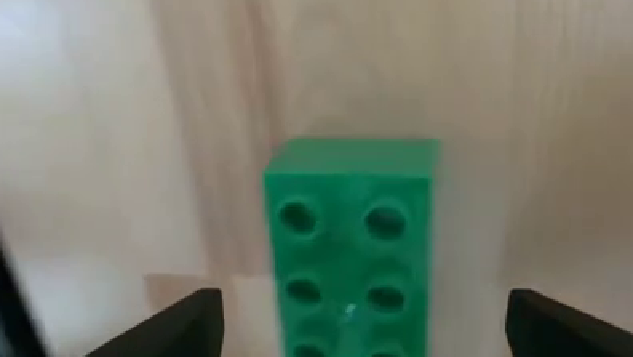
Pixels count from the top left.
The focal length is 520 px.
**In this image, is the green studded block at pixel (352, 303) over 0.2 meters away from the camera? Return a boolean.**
false

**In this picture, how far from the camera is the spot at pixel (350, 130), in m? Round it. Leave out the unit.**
0.11

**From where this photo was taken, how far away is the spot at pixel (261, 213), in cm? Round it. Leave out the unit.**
12

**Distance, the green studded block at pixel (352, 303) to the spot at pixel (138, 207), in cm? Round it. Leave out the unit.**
6

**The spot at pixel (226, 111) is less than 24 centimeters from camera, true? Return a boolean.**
true

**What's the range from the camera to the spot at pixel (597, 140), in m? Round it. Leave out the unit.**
0.09

